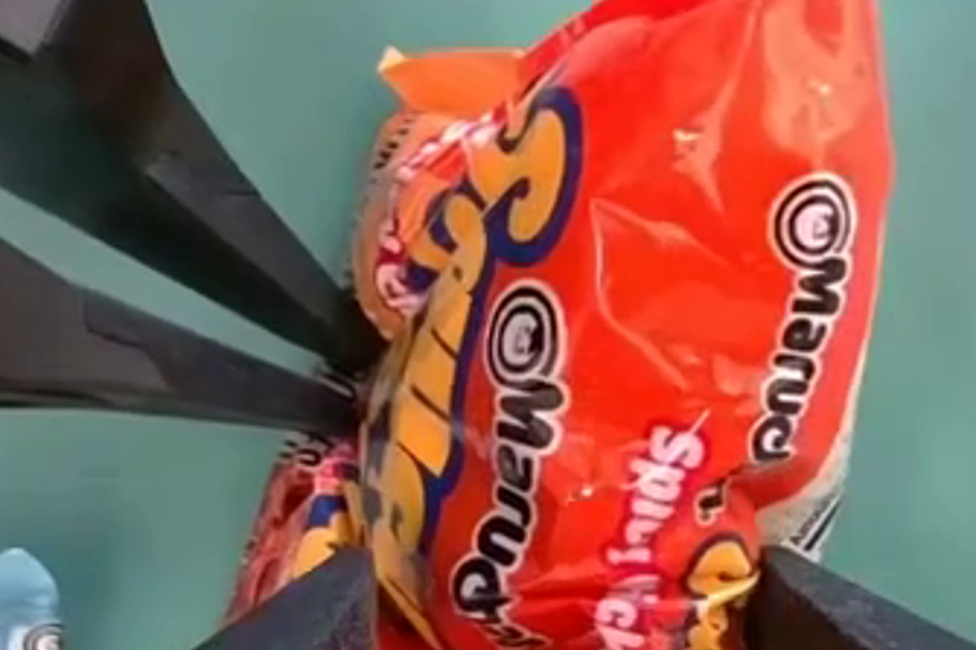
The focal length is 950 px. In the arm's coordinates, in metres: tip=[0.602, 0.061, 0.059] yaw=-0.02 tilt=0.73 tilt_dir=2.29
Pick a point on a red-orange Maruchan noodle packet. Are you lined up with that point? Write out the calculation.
Red-orange Maruchan noodle packet: pixel (645, 357)
Where the gripper would land if lowered straight down: (587, 606)
Gap right in the picture ≈ 0.011 m
Gap up in the picture ≈ 0.026 m
Picture right, in the arm's axes = (cos(yaw), sin(yaw)) = (cos(-0.02), sin(-0.02)) = (1.000, -0.020)
Picture up, in the arm's axes = (-sin(yaw), cos(yaw)) = (0.020, 1.000)
Move = gap right × picture right + gap up × picture up = 0.011 × (1.000, -0.020) + 0.026 × (0.020, 1.000) = (0.012, 0.026) m
Target = tip + move = (0.602, 0.061) + (0.012, 0.026) = (0.614, 0.087) m
Distance to move = √(0.012² + 0.026²) = 0.029 m
Lined up (within 0.02 m)? 0.029 ≥ 0.02, so no
